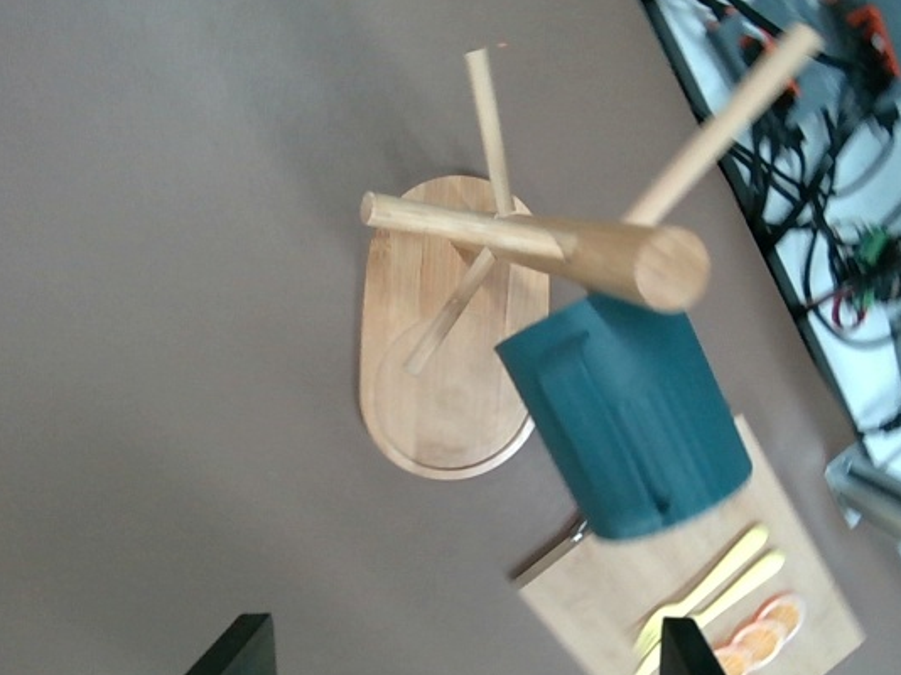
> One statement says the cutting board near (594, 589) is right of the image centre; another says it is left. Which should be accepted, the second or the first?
The first
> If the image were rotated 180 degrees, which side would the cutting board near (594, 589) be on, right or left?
Left
